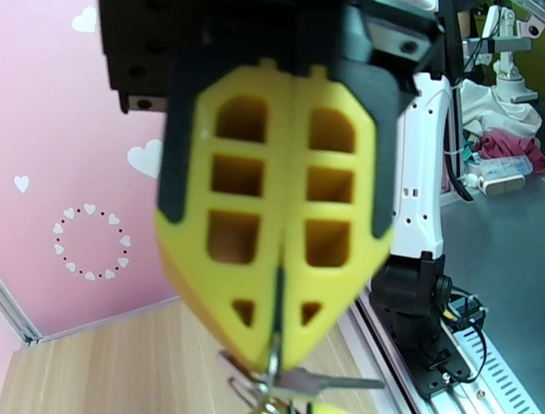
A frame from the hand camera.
[request] Is distance camera to the point at (13,96) smaller than 1300 mm?
[reply] yep
[request] Distance from the point at (241,403) to the point at (303,121) in millimeters? A rough figure will do. Digits only.
[reply] 451
[request] the depth at the point at (255,308) in millimeters? A rough figure will do. Digits only.
[reply] 72
[request] Find the distance between the point at (99,96) and the point at (206,215). I need it in millimeters. A rough figure will do. Digits only.
[reply] 596
[request] Which one is closer up, the point at (99,96) or the point at (241,403)?
[reply] point at (241,403)
[request] Tell me the distance between the point at (365,204) and the point at (255,308). I need it in millimeters. A rough figure will do. Digits only.
[reply] 32
